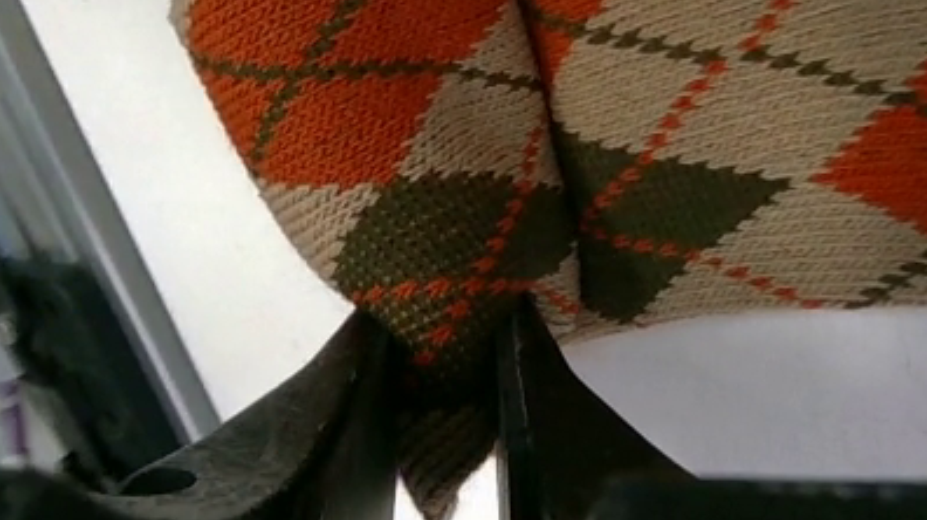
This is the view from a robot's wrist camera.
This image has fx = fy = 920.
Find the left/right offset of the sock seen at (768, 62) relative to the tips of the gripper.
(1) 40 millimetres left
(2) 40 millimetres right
2

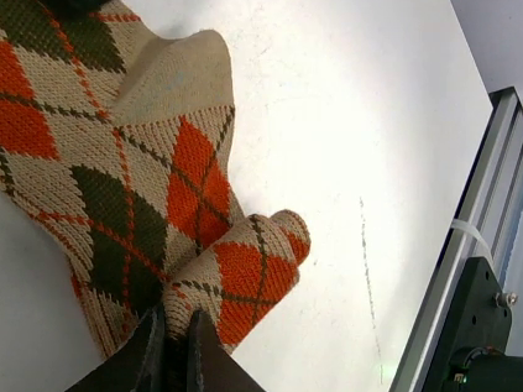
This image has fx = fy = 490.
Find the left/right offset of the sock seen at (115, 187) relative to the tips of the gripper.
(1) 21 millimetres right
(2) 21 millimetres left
2

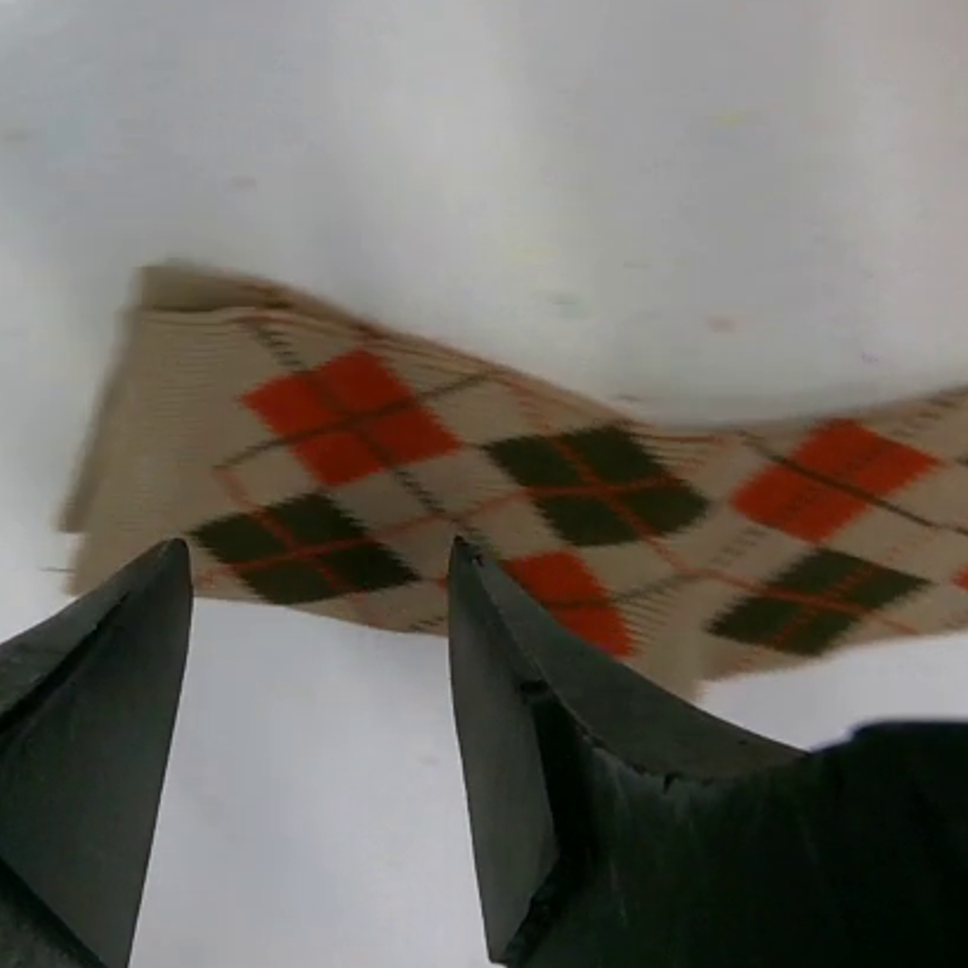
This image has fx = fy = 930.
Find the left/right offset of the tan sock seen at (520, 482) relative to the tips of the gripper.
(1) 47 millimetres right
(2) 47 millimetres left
1

